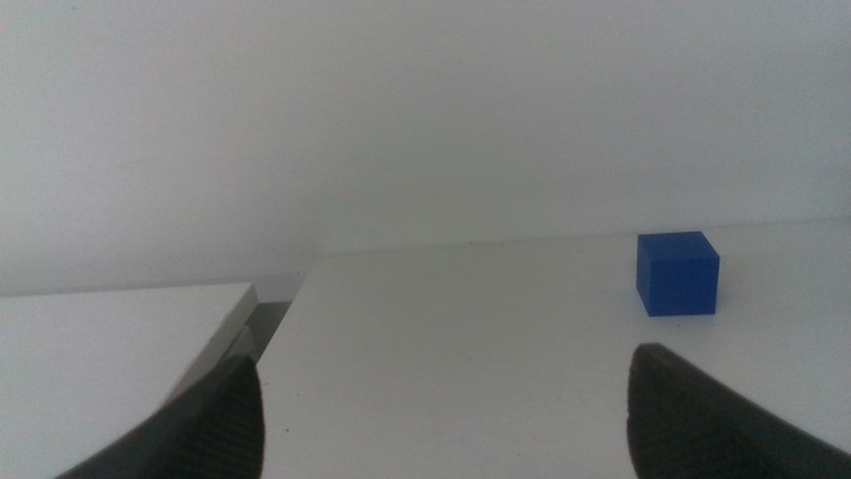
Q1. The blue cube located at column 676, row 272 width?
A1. Looks like 6.2 centimeters.

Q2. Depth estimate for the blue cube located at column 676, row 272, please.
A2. 46.6 centimeters or so.

